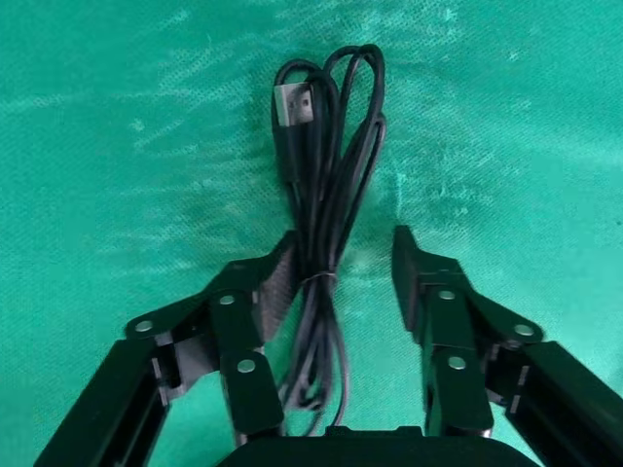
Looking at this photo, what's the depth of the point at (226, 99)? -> I'd estimate 0.160 m.
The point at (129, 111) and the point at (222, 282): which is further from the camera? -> It's the point at (129, 111).
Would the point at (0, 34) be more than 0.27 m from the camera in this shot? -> No
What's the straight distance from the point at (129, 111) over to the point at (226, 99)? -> 0.035 m or so.
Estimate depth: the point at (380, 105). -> Close to 0.162 m.
